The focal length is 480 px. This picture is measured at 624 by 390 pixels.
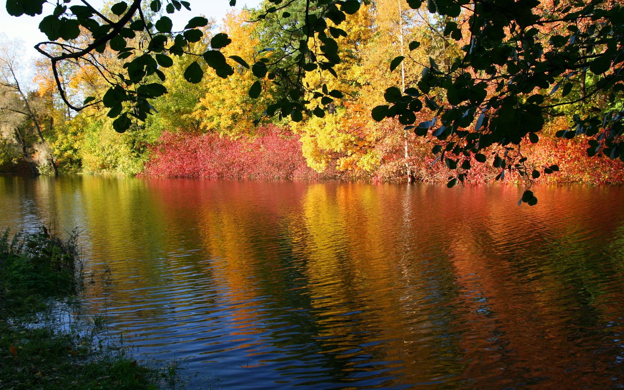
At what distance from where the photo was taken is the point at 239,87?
33.4 metres

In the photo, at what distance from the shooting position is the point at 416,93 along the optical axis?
8.46 ft

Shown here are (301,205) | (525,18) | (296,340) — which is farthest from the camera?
(301,205)

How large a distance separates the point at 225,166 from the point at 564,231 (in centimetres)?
2798

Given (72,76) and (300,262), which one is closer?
(300,262)

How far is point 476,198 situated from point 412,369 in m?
15.4

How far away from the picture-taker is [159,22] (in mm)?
2258

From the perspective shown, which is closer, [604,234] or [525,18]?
[525,18]

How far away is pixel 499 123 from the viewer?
7.06 feet

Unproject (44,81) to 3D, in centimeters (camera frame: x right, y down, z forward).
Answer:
(-2606, -1100, 4634)

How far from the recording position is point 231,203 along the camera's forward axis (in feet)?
64.2

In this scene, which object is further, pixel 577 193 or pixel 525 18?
pixel 577 193

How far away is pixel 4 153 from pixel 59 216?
37680mm

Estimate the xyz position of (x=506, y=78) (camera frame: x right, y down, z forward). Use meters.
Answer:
(1.40, -0.84, 3.45)

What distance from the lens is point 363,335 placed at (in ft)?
19.4

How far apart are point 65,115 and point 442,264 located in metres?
50.8

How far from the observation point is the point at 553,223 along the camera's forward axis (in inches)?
516

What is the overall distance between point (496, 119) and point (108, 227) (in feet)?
45.1

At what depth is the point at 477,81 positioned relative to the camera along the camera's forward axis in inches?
854

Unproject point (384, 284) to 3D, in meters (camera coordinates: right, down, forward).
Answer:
(1.22, 1.51, 8.03)

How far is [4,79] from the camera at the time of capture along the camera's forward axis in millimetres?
40469

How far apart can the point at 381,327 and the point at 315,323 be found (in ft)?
2.85

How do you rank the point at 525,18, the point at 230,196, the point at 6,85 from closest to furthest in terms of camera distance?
the point at 525,18 → the point at 230,196 → the point at 6,85
